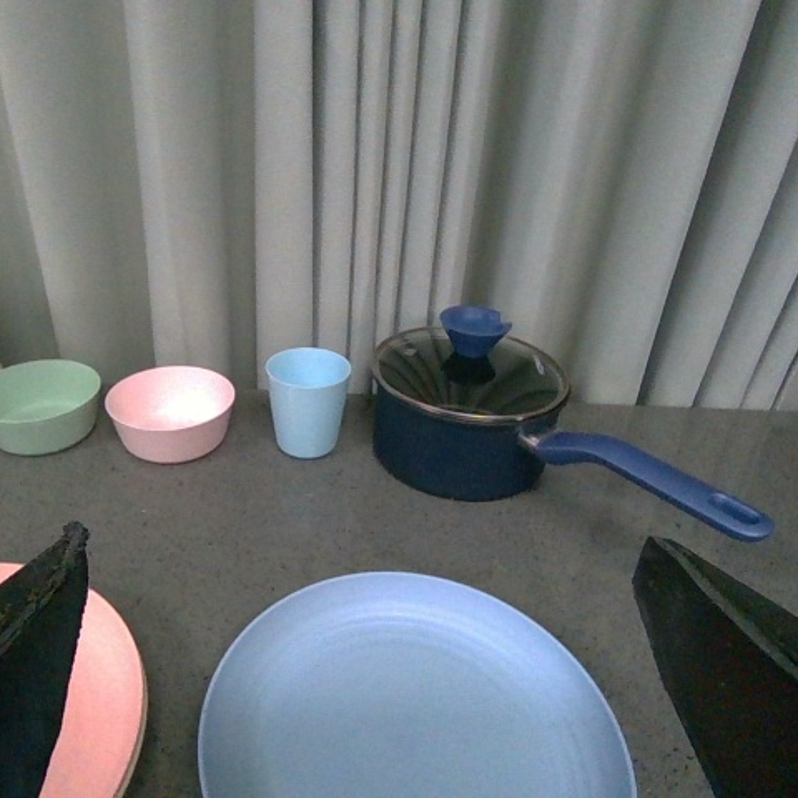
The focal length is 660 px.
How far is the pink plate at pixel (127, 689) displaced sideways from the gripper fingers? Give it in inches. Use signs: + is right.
-4.1
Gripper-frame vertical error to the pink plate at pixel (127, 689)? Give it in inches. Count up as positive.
-9.6
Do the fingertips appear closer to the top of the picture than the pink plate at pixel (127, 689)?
yes
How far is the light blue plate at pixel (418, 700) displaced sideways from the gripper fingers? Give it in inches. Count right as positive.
+2.3
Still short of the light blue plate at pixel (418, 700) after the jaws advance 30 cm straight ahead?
no
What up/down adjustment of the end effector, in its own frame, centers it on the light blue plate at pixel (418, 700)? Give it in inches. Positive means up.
-10.6
